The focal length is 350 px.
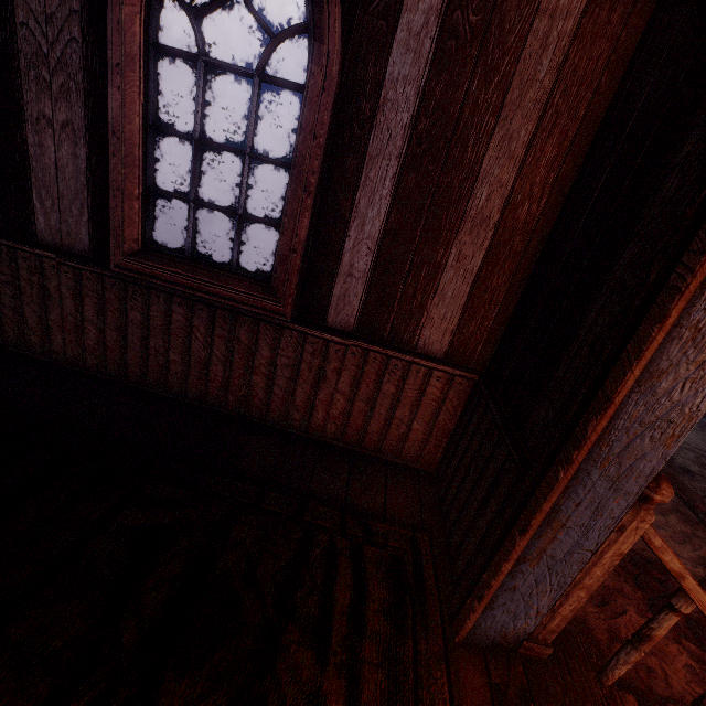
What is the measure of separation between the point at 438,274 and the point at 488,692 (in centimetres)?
199

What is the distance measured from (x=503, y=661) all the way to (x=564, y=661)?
1.05 feet

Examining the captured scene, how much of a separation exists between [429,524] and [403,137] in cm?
224

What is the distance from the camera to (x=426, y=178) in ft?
6.37

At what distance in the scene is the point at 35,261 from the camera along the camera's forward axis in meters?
2.35

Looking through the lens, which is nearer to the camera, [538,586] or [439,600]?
[538,586]

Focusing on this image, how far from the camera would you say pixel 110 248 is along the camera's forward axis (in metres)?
2.21

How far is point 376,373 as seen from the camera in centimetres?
238

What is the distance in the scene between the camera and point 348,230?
2088mm

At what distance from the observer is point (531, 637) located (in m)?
1.55

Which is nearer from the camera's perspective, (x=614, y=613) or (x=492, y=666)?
(x=492, y=666)

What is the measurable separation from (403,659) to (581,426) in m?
1.21

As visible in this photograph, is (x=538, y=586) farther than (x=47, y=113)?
No

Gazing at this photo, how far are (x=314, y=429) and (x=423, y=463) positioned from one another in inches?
33.0

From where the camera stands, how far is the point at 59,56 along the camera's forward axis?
6.30ft

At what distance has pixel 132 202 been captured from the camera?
2.11 metres

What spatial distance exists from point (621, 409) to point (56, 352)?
11.1 feet

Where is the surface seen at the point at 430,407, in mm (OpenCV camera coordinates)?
(535, 376, 2428)

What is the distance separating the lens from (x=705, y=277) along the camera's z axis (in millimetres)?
942

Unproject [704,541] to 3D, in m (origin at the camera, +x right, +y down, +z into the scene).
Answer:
(4.26, 2.28, 4.28)

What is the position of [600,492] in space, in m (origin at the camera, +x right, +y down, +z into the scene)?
(0.86, 0.49, 1.23)

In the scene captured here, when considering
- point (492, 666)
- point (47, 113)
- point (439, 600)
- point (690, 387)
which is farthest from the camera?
point (492, 666)

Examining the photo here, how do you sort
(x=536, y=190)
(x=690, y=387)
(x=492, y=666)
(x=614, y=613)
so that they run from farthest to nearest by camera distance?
(x=614, y=613)
(x=492, y=666)
(x=536, y=190)
(x=690, y=387)
